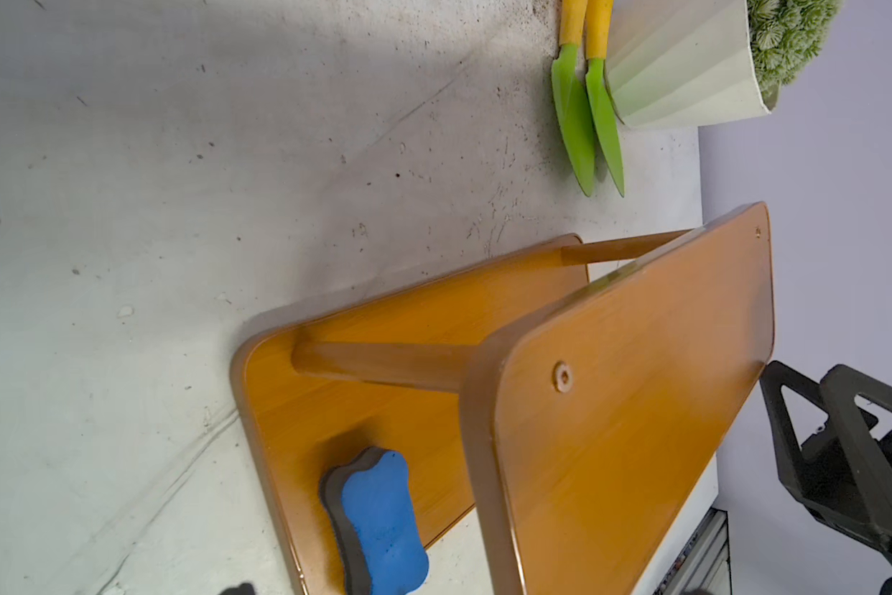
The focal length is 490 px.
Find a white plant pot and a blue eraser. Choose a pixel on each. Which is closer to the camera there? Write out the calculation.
White plant pot: at (681, 74), depth ≈ 40.3 cm
Blue eraser: at (365, 496), depth ≈ 21.7 cm
Compare the depths: 21.7 < 40.3
Answer: blue eraser
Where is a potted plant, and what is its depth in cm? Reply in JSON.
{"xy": [720, 32], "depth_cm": 37.0}
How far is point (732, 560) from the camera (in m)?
0.746
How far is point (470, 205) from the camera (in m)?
0.317
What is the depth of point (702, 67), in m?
0.389
